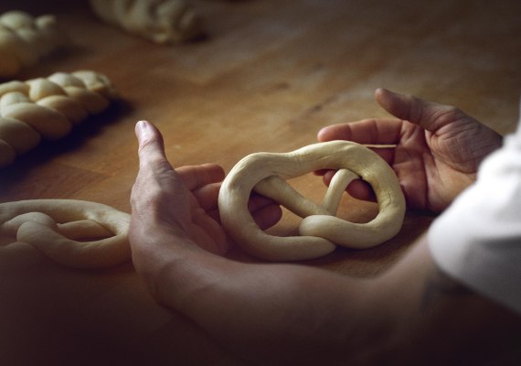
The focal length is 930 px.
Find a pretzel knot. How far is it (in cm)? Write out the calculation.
Position in the image: (312, 212)
Opposite edges: (218, 205), (403, 196)
Span in the image = √((403 − 218)² + (205 − 196)²) = 185 px
Actual span ≈ 15.5 cm
Distance from the camera = focal length × actual span ÷ span in the image = 930 × 15.5 ÷ 185 = 77.9 cm
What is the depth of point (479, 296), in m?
0.554
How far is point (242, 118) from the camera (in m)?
1.011
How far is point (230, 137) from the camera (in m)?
0.964
